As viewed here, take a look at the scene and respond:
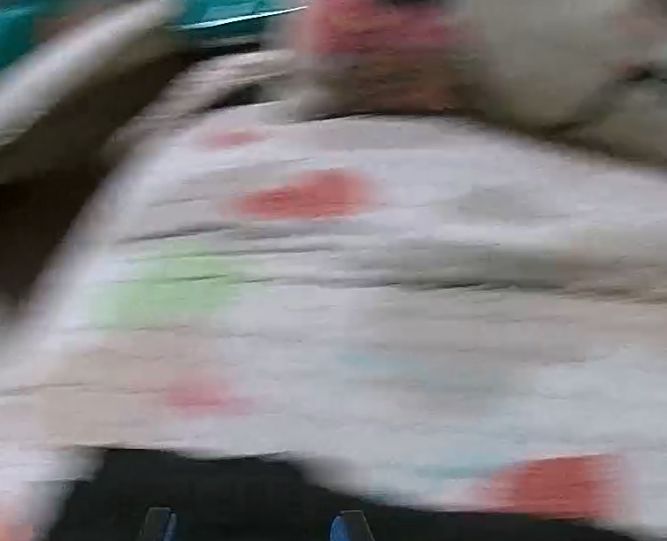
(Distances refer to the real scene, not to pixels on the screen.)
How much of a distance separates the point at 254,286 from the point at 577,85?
0.251m

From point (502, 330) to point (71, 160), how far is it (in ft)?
1.718

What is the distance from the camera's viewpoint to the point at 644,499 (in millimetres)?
196

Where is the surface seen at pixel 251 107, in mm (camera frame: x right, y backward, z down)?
(-73, -505, -159)

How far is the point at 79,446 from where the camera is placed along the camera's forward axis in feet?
0.862

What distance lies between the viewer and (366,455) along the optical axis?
0.239 meters

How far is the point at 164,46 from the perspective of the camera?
1.756ft

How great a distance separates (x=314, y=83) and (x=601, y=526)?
374mm

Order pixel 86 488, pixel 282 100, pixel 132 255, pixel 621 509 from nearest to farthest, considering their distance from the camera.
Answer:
pixel 621 509 → pixel 86 488 → pixel 132 255 → pixel 282 100

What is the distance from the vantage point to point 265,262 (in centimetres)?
33.7

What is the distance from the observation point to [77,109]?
53.1 centimetres

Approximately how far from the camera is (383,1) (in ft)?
1.186

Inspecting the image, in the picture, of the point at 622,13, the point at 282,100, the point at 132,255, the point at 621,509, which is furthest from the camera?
the point at 282,100

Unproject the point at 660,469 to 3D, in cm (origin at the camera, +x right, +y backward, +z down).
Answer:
(15.3, -20.4, 8.0)

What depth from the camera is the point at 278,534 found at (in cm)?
20.9

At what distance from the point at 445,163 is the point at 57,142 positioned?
0.431 meters

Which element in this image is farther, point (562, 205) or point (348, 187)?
point (348, 187)

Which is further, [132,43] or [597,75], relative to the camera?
[132,43]

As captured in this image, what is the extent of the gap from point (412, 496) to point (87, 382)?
200mm

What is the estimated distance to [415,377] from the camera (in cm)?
26.4

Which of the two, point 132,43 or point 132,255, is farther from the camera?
point 132,43

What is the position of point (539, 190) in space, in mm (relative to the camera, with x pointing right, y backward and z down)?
(134, -336, -56)

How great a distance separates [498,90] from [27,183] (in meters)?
1.274
